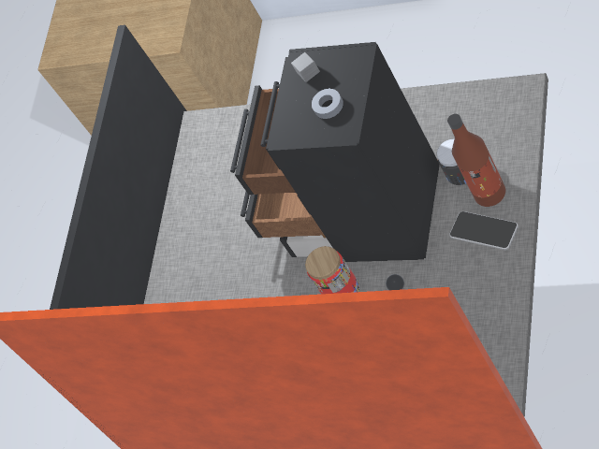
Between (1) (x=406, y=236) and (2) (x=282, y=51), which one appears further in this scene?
(2) (x=282, y=51)

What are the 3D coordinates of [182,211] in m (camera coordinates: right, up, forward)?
(-0.292, 0.032, 3.972)

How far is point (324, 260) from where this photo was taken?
3.562 m

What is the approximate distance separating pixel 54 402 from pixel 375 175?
6.538 feet

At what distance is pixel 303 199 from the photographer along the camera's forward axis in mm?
3497

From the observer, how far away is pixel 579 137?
4810 mm

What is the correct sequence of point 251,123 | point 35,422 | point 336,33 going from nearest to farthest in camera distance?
point 251,123 < point 35,422 < point 336,33

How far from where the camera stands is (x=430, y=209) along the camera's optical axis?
3692mm

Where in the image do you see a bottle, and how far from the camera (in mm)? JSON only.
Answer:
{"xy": [475, 165], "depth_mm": 3516}

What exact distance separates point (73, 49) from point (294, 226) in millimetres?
1696

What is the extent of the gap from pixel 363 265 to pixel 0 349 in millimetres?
1898

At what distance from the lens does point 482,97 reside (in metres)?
3.823

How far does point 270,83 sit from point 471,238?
1.894 m

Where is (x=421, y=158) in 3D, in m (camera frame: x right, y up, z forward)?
(0.280, 0.151, 3.642)

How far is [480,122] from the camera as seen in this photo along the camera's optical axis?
3.787 meters

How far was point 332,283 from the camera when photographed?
3566 millimetres

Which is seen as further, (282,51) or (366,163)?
(282,51)

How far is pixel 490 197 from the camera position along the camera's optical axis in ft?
11.889
